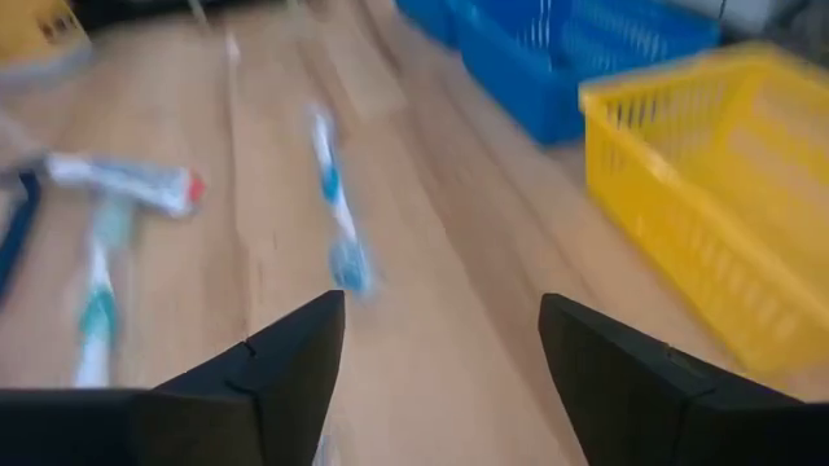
Is the yellow basket @ 709,124 still farther away than 8 cm along the line the tool tip is pointing? Answer yes or no. Yes.
What lateral correction lines the TCP up with the yellow basket @ 709,124? 16.0 cm right.
